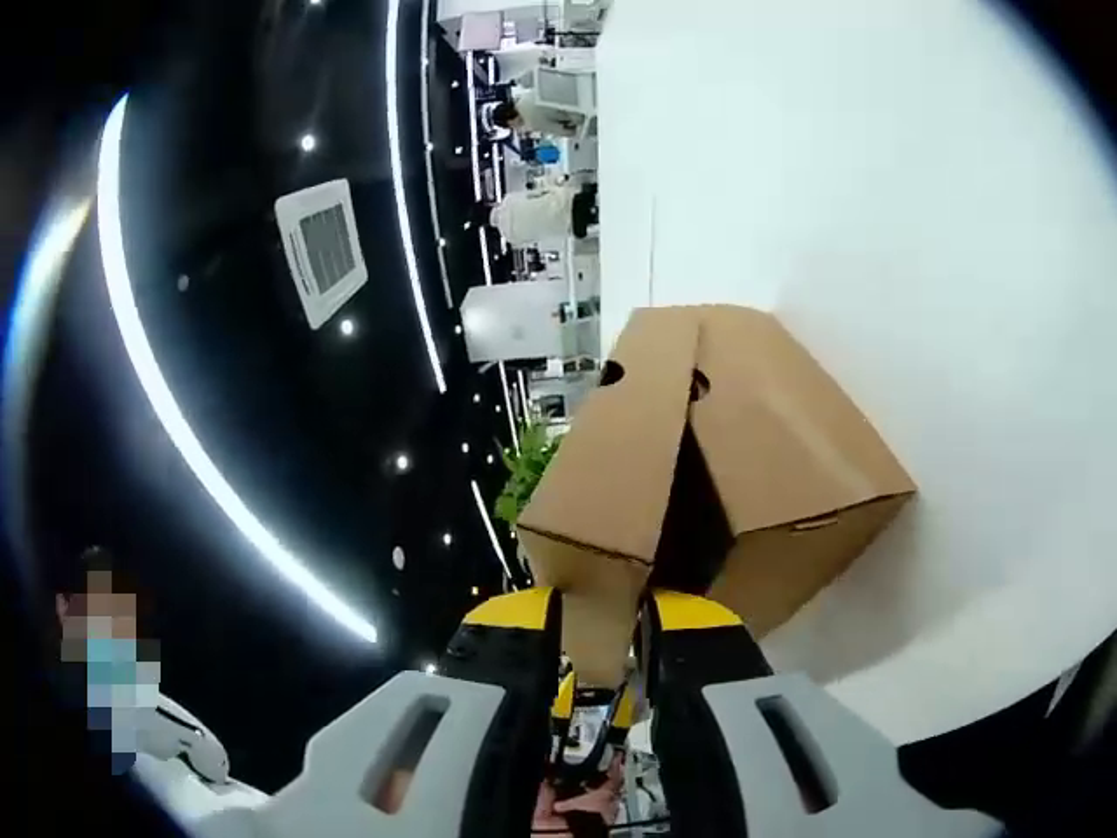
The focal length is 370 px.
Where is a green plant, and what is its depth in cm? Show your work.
Pixel: (526, 467)
Edge pixels: (495, 513), (544, 424)
Apparent size = √((544 - 495)² + (513 - 424)²) = 102 px
Physical size ≈ 25.7 cm
Depth = focal length · physical size / apparent size = 370 · 25.7 / 102 = 93.2 cm
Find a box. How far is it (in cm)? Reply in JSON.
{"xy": [719, 472], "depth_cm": 11.7}
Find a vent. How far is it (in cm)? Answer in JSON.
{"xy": [316, 219], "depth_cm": 167.4}
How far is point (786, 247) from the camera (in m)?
0.181
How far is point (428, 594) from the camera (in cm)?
358.7
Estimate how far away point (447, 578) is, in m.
4.115
